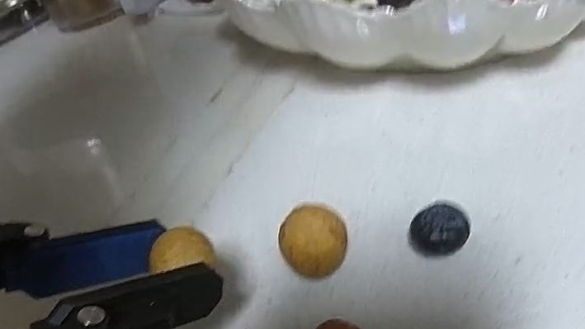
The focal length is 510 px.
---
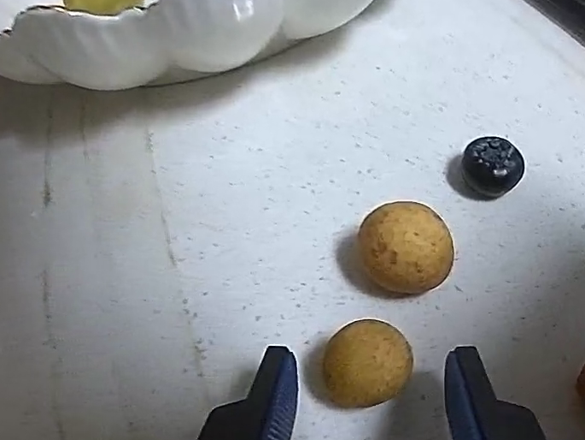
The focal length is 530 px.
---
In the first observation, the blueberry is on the right.
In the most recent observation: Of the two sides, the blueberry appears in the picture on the right.
